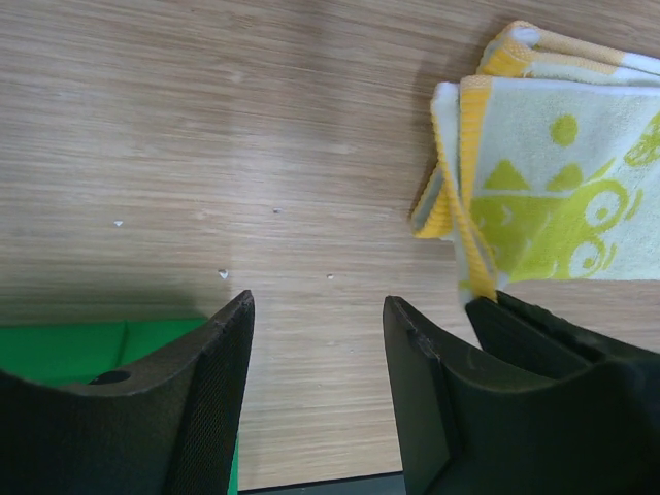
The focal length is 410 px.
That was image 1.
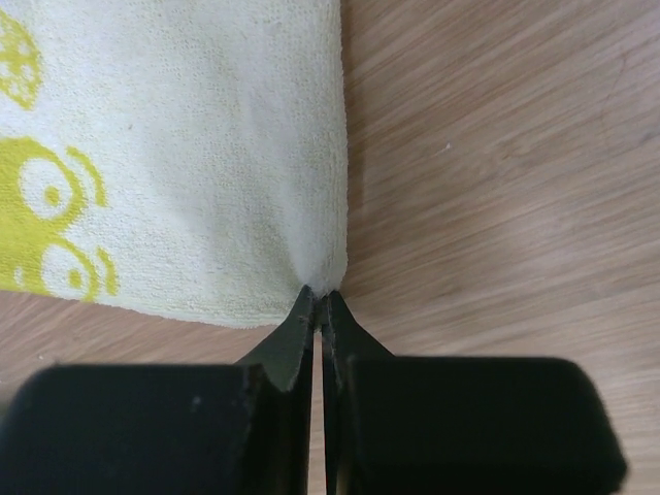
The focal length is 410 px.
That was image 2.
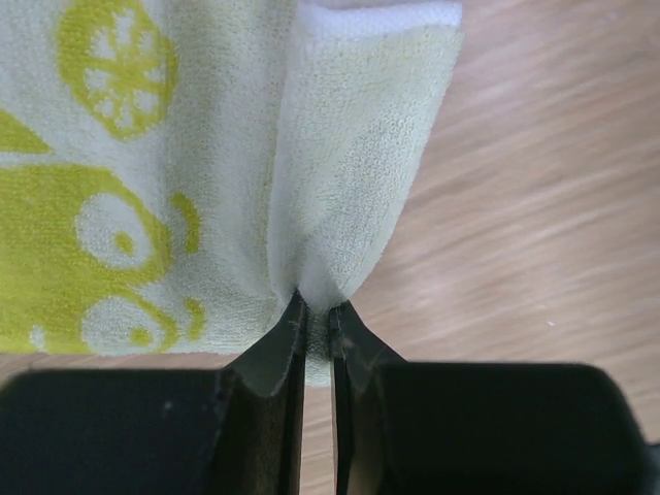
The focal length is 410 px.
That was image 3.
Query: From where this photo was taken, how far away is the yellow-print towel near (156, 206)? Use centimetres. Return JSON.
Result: {"answer_cm": 12}
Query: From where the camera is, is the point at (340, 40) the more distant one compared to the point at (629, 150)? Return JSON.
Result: {"answer": false}
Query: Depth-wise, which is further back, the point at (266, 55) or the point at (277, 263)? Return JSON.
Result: {"answer": "point at (277, 263)"}
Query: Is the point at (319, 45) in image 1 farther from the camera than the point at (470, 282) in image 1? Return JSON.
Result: {"answer": false}
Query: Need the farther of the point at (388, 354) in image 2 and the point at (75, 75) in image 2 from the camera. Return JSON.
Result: {"answer": "point at (75, 75) in image 2"}
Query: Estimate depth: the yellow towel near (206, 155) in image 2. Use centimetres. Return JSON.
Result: {"answer_cm": 13}
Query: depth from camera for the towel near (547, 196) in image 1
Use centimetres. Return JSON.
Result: {"answer_cm": 22}
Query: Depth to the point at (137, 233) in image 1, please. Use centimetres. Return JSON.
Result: {"answer_cm": 21}
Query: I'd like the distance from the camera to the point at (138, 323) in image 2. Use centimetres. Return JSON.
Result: {"answer_cm": 20}
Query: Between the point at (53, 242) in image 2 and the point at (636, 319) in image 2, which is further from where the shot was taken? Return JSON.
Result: {"answer": "point at (53, 242) in image 2"}
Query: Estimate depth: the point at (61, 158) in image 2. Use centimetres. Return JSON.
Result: {"answer_cm": 14}
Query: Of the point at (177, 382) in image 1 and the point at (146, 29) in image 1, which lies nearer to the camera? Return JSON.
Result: {"answer": "point at (177, 382) in image 1"}
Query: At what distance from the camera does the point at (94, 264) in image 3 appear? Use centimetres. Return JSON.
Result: {"answer_cm": 13}
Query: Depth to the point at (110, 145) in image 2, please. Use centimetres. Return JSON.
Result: {"answer_cm": 14}
